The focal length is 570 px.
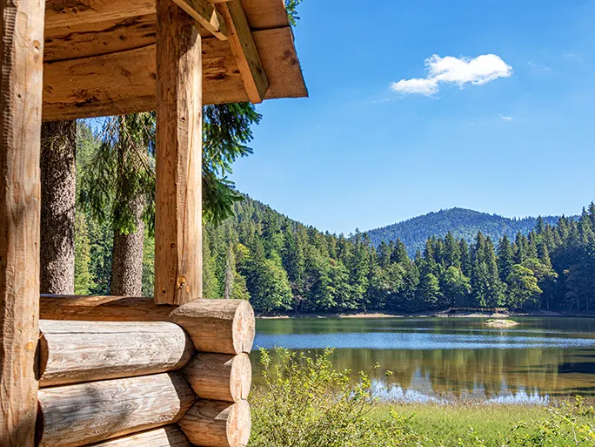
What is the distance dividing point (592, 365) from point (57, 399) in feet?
82.6

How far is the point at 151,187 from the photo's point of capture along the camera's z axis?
690 centimetres

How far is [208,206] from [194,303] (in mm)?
3736

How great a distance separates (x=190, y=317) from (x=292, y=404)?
323 cm

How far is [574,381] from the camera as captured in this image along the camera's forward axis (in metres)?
18.8

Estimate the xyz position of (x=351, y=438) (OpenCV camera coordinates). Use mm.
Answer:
(496, 1961, 5227)

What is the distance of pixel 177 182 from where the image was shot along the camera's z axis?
9.21ft

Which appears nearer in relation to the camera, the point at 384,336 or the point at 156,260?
the point at 156,260

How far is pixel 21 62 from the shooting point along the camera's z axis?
183 cm

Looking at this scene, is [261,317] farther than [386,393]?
Yes

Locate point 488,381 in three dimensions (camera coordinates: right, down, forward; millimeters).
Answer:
(6278, 5177, 18828)

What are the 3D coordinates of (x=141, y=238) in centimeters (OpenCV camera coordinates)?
(-198, 19, 725)

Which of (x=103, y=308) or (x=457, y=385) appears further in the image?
(x=457, y=385)

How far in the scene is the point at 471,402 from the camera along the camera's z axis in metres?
14.2

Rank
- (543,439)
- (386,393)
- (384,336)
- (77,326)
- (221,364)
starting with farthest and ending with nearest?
(384,336), (386,393), (543,439), (221,364), (77,326)

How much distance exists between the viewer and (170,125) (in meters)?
2.83

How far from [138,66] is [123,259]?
12.2ft

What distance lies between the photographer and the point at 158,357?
2.46 metres

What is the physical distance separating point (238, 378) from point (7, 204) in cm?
133

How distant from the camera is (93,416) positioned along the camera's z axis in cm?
202

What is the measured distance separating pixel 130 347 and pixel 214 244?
6443cm

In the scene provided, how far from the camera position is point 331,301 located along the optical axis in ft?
249

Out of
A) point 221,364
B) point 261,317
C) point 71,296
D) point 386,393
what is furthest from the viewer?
point 261,317
